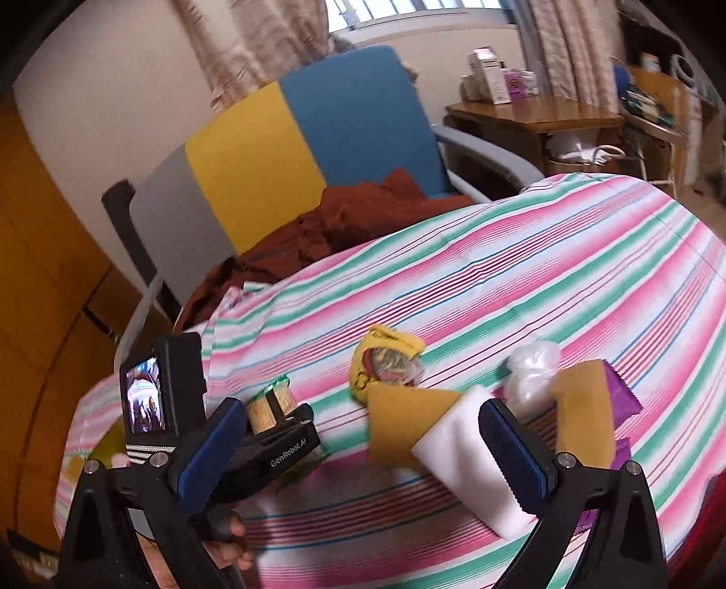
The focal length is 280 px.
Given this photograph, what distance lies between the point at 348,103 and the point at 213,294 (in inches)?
26.37

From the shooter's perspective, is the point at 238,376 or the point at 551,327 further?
the point at 238,376

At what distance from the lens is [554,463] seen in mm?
62

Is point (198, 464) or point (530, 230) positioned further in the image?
point (530, 230)

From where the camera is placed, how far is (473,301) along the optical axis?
10.46 inches

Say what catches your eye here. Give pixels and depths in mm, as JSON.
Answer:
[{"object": "yellow-and-white sponge", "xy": [435, 429], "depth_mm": 147}, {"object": "crumpled white plastic bag", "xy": [531, 370], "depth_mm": 168}]

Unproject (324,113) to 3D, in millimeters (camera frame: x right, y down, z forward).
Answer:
(-111, -607, 660)

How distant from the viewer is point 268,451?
0.152m

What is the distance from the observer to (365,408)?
0.237 m

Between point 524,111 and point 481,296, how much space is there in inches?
32.28

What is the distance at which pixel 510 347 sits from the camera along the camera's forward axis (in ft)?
0.723

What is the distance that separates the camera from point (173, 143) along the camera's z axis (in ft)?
2.570

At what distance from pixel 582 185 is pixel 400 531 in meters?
0.519

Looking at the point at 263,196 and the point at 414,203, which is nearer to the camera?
the point at 414,203

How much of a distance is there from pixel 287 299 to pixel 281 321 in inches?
1.46

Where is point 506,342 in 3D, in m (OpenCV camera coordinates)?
(0.129, 0.022, 0.225)

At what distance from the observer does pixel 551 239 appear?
271 millimetres

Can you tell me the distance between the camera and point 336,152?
2.381 ft
